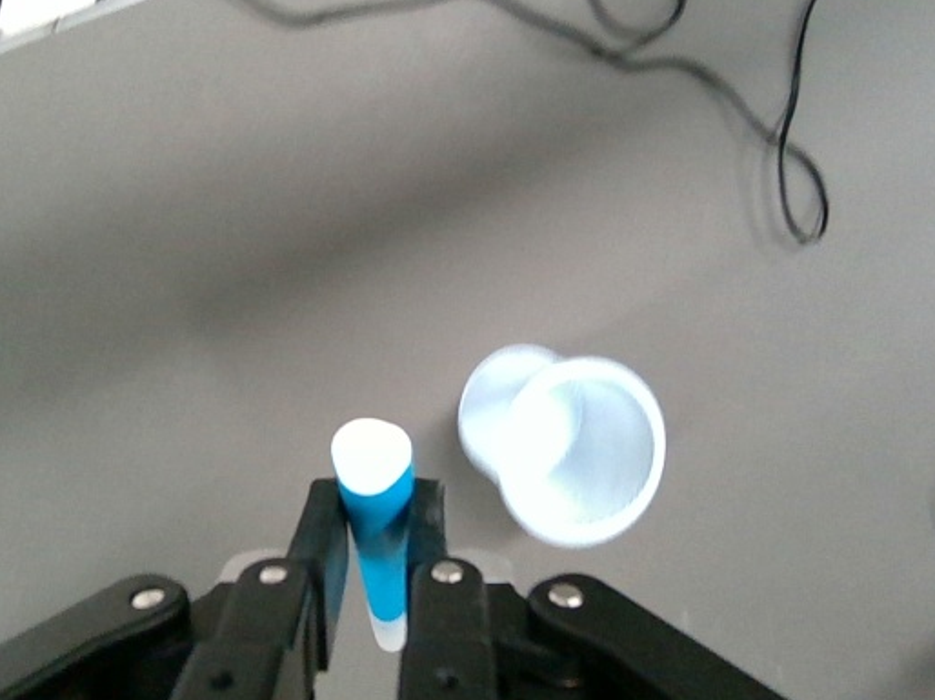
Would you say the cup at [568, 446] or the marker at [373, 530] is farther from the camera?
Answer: The cup sits farther back.
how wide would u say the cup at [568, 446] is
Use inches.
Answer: The cup at [568, 446]: about 4.8 in.
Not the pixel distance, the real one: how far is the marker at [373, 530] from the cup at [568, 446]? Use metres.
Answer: Estimated: 0.306 m.
